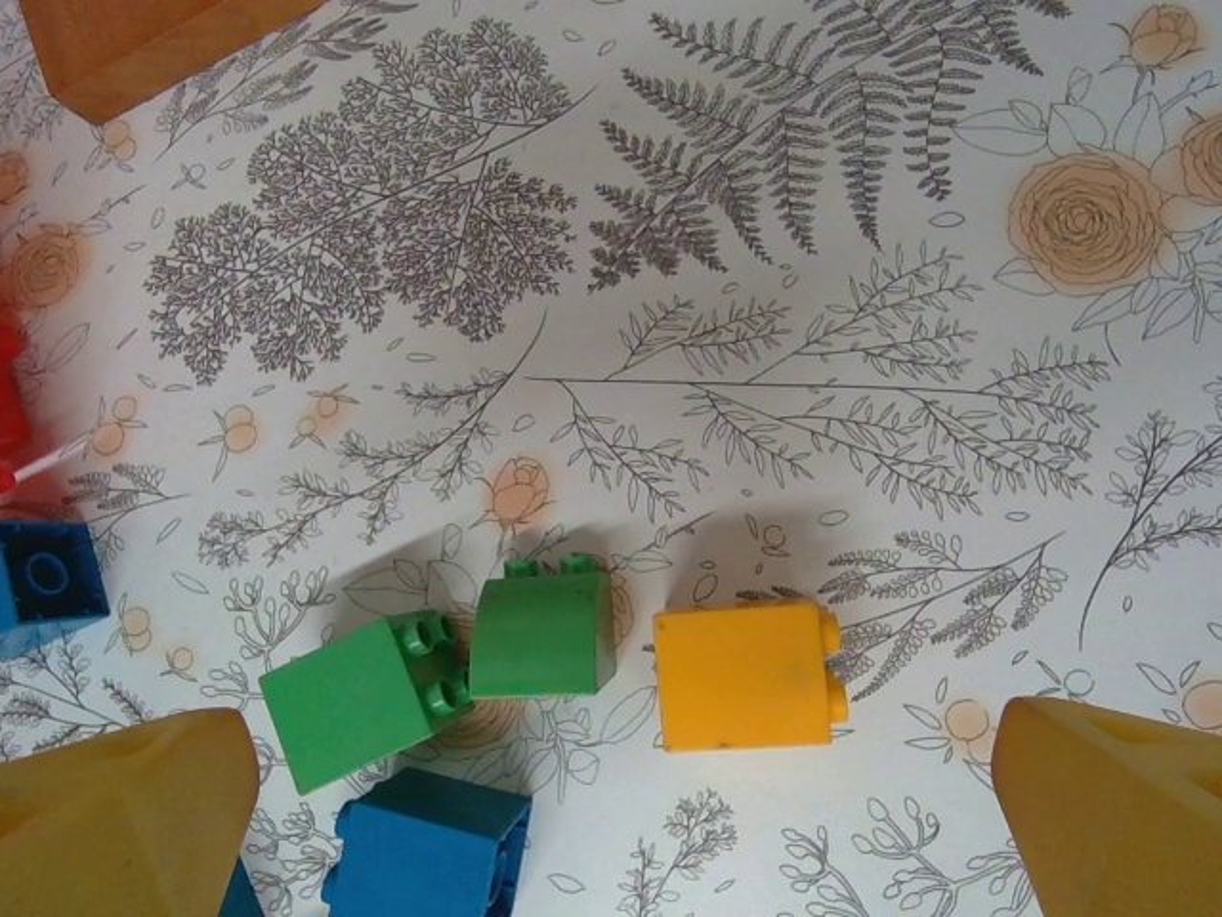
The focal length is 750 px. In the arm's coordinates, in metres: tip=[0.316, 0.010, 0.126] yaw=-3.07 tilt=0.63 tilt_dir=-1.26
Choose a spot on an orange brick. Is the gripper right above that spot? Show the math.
Orange brick: pixel (745, 677)
Spot straight below the gripper: (682, 670)
Error right in the picture ≈ 0.014 m
Error up in the picture ≈ -0.001 m
Picture right, in the arm's axes = (cos(yaw), sin(yaw)) = (cos(-3.07), sin(-3.07)) = (-0.997, -0.072)
Picture up, in the arm's axes = (-sin(yaw), cos(yaw)) = (0.072, -0.997)
Move = error right × picture right + error up × picture up = 0.014 × (-0.997, -0.072) + (-0.001) × (0.072, -0.997) = (-0.014, 0.000) m
Target = tip + move = (0.316, 0.010) + (-0.014, 0.000) = (0.302, 0.010) m
Distance to move = √((-0.014)² + 0.000²) = 0.014 m
Lined up (within 0.02 m)? 0.014 < 0.02, so yes
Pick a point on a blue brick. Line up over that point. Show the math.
Blue brick: pixel (430, 849)
Spot straight below the gripper: (682, 670)
Error right in the picture ≈ -0.061 m
Error up in the picture ≈ -0.042 m
Picture right, in the arm's axes = (cos(yaw), sin(yaw)) = (cos(-3.07), sin(-3.07)) = (-0.997, -0.072)
Picture up, in the arm's axes = (-sin(yaw), cos(yaw)) = (0.072, -0.997)
Move = error right × picture right + error up × picture up = -0.061 × (-0.997, -0.072) + (-0.042) × (0.072, -0.997) = (0.058, 0.046) m
Target = tip + move = (0.316, 0.010) + (0.058, 0.046) = (0.374, 0.056) m
Distance to move = √(0.058² + 0.046²) = 0.074 m
Lined up already (within 0.02 m)? 0.074 ≥ 0.02, so no
